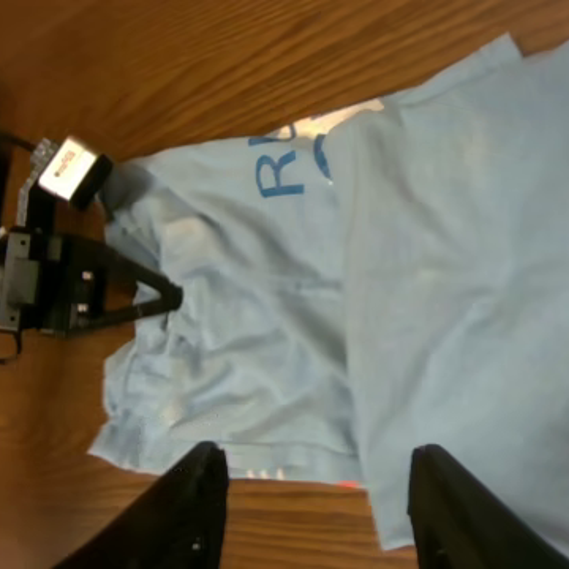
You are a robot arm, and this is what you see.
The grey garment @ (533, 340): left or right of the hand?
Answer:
Relative to the gripper, the grey garment @ (533, 340) is on the right.
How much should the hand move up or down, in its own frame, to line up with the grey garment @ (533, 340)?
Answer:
In the gripper's frame, the vertical correction needed to align with the grey garment @ (533, 340) is 5.6cm down.
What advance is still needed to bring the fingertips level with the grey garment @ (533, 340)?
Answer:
The forward offset of the grey garment @ (533, 340) from the gripper's fingertips along the approach axis is 14.0cm.
